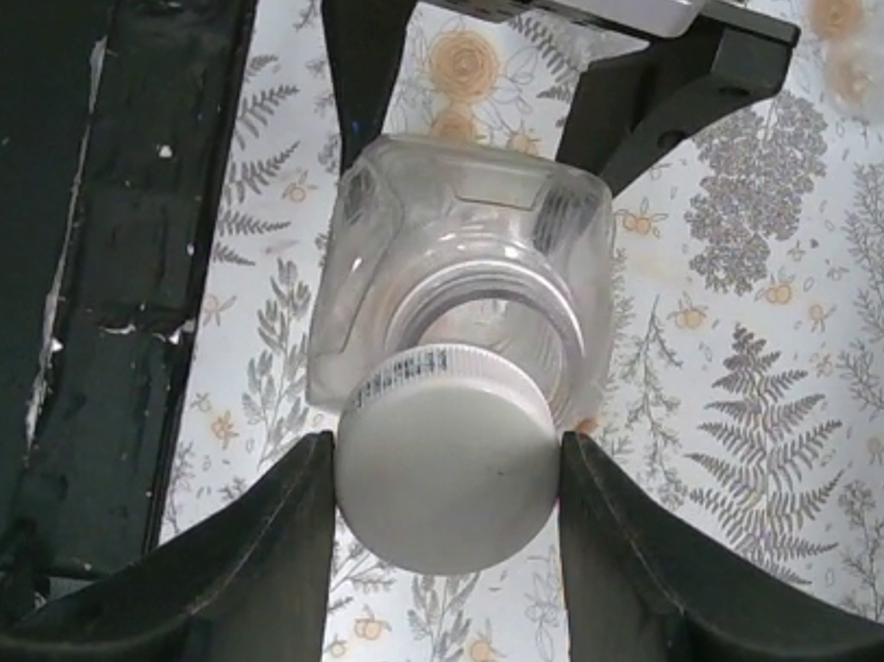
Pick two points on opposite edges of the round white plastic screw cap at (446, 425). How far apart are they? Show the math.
True size ≈ 4.3 cm
Edges: (446, 345), (446, 573)
Apparent size = 573 − 345 = 228 px
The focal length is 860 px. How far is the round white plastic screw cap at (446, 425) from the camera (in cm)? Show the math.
Distance = focal length × true size ÷ apparent size = 860 × 4.3 ÷ 228 = 16.2 cm
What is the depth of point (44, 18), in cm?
43.0
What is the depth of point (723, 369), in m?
0.494
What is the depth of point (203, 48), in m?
0.447
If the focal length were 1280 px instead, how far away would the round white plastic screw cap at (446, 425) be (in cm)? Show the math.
Distance = focal length × true size ÷ apparent size = 1280 × 4.3 ÷ 228 = 24.1 cm
